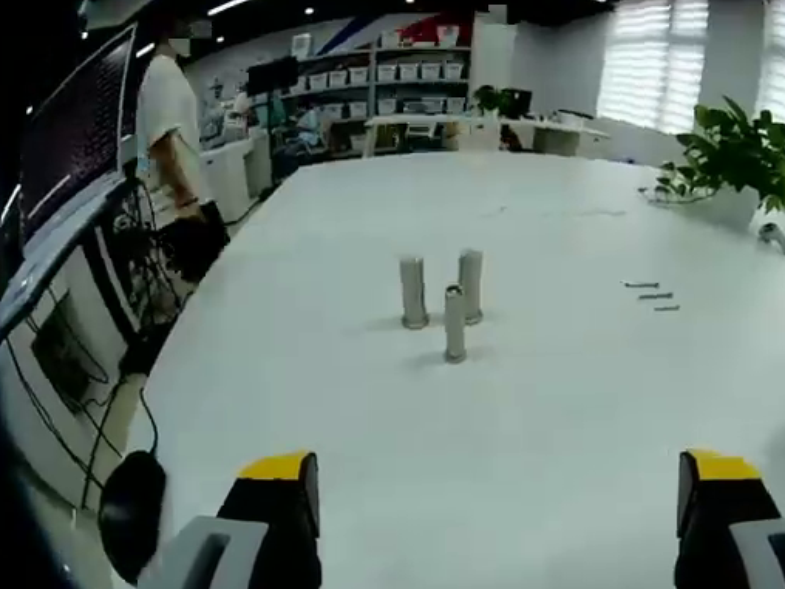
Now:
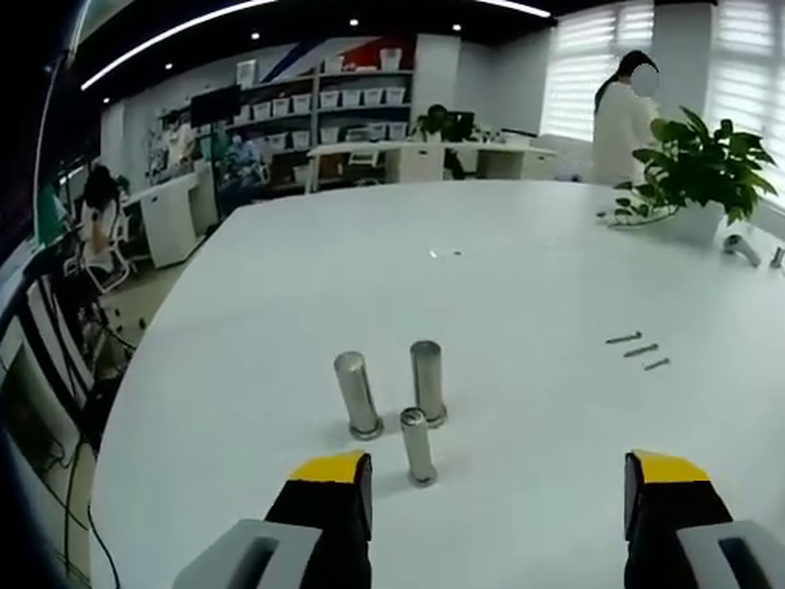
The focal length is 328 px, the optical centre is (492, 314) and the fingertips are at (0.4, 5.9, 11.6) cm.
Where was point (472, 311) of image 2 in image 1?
[511, 254]
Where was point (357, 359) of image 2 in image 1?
[417, 257]
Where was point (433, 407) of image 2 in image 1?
[472, 306]
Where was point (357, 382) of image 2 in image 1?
[415, 278]
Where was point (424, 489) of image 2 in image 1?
[454, 366]
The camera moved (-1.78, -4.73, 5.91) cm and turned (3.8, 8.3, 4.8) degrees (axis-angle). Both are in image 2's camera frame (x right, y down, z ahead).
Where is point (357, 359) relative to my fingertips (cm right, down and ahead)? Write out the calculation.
Match in image 1: (417, 257)
Lens distortion: small
Without the rotation = (417, 257) rotated by (-3.8, -8.3, -4.8) degrees = (362, 286)
Parallax in y = 286 - 359 = -73 px
Pixels from centre = 286 - 314 = -28 px
Depth = (focal length · move down - pixels from centre · move ahead) / parallax = (328 · (-4.73) - (-28) · 5.91) / (-73) = (-1551.44 - (-165.48)) / (-73) = -1385.96 / (-73) = 19.0 cm
Right of the camera ≈ -8.3 cm
Down from the camera ≈ 2.8 cm
Offset = (right, down, depth) - fingertips = (-8.3, 2.8, 19.0) - (0.4, 5.9, 11.6) = (-8.7, -3.1, 7.4) cm
Between the fingers? no
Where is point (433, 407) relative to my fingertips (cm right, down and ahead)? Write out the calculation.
Match in image 1: (472, 306)
Lens distortion: small
Without the rotation = (472, 306) rotated by (-3.8, -8.3, -4.8) degrees = (424, 332)
Parallax in y = 332 - 407 = -75 px
Pixels from centre = 332 - 314 = 18 px
Depth = (focal length · move down - pixels from centre · move ahead) / parallax = (328 · (-4.73) - 18 · 5.91) / (-75) = (-1551.44 - 106.38) / (-75) = -1657.82 / (-75) = 22.1 cm
Right of the camera ≈ -4.2 cm
Down from the camera ≈ 6.5 cm
Offset = (right, down, depth) - fingertips = (-4.2, 6.5, 22.1) - (0.4, 5.9, 11.6) = (-4.6, 0.6, 10.5) cm
Between the fingers? no
